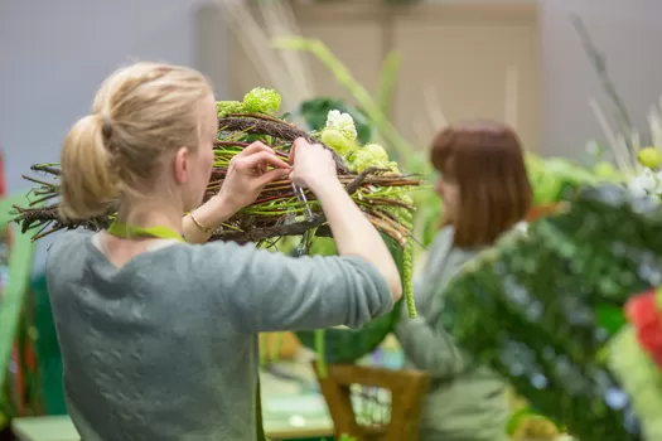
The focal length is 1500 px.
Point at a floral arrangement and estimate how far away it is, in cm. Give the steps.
Location: (280, 194)
Edge pixels: (19, 209), (416, 179)
Size in the image = sqrt((416 - 19)^2 + (209 - 179)^2) = 398 px
Physical size: about 60.4 cm
Depth = focal length * physical size / size in the image = 1500 * 60.4 / 398 = 227.6 cm
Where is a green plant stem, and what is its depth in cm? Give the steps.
Location: (353, 90)
Edge pixels: (298, 37), (410, 164)
Size in the image = sqrt((410 - 298)^2 + (164 - 37)^2) = 169 px
Physical size: about 39.8 cm
Depth = focal length * physical size / size in the image = 1500 * 39.8 / 169 = 353.3 cm
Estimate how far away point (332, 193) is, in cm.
207.3
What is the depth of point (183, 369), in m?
2.075
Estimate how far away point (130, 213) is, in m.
2.108
